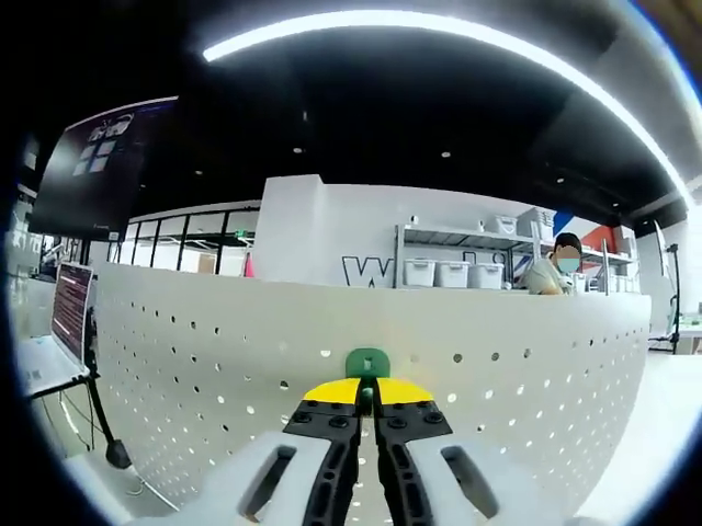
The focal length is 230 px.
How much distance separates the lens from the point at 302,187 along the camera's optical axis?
2.664 meters

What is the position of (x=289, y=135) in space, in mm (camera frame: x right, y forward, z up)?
(-795, 2114, 1450)

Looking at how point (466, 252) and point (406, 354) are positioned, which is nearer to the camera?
point (406, 354)

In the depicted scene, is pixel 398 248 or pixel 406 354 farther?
pixel 398 248

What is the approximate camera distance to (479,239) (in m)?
2.281

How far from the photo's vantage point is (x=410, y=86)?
4.847ft

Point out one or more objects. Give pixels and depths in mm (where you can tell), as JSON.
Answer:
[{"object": "green hook", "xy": [368, 361], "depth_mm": 119}, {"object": "hanging screen", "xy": [99, 164]}, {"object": "person", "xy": [554, 269]}, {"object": "laptop", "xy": [67, 312]}, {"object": "plate", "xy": [514, 378], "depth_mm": 112}]

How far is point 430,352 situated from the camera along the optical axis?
0.388ft

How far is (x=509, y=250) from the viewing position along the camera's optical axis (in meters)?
2.555

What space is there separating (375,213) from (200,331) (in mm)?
2685

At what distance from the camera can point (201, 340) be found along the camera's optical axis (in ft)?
0.417

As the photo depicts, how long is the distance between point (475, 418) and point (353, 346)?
0.093 m

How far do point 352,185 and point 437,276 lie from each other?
5.137ft

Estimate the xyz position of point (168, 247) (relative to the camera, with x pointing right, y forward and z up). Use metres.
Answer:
(-3.927, 3.463, 0.458)

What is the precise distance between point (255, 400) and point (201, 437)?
0.084 m

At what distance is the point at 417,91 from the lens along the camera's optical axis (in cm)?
152.0

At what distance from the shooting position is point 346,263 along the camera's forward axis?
103.28 inches
